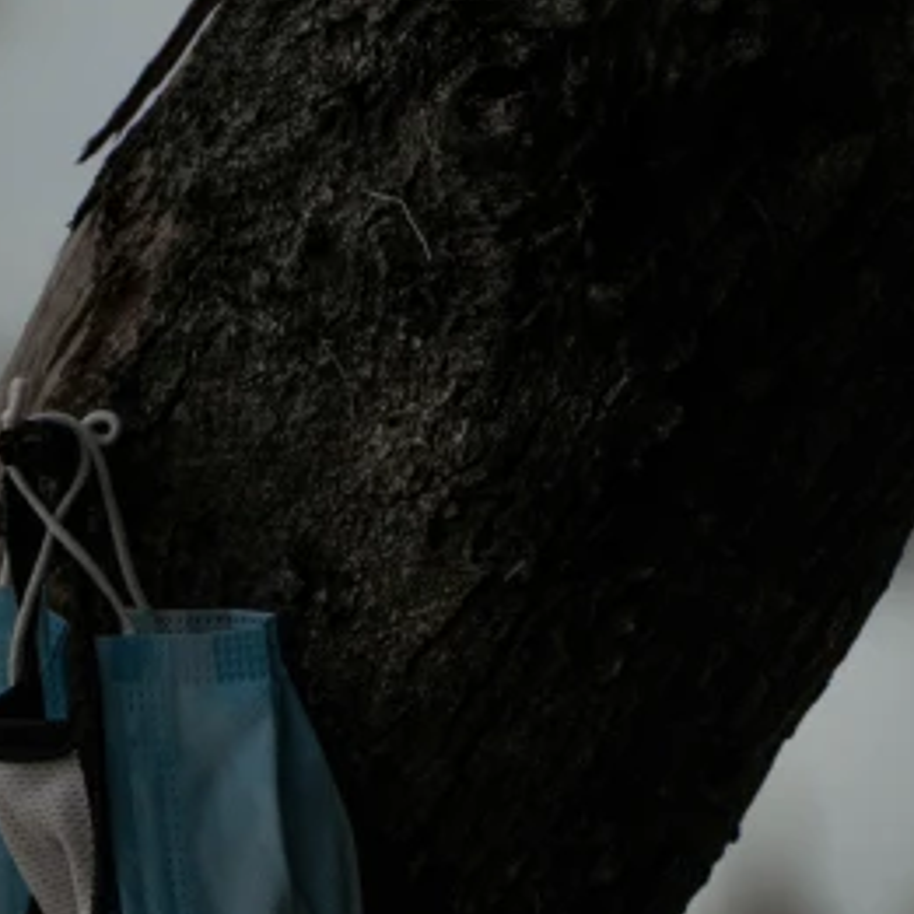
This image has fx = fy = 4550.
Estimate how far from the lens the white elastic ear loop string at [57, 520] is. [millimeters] 1059 mm
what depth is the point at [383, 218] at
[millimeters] 1054 mm
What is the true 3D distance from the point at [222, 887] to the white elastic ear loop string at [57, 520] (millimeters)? 94 mm
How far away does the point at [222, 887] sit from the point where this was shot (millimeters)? 1065 mm
